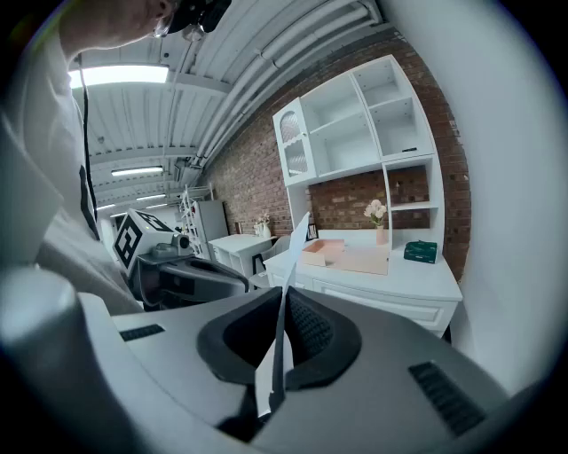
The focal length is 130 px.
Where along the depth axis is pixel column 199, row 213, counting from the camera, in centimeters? I'd estimate 242.2 centimeters.
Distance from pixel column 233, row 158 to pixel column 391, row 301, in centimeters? They're about 269.0 centimeters apart.
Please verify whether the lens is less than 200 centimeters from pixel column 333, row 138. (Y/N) Y.
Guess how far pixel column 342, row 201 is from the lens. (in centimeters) Close to 110.6 centimeters.
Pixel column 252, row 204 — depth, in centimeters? The depth is 204.4 centimeters.
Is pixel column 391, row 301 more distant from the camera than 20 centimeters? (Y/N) Y.
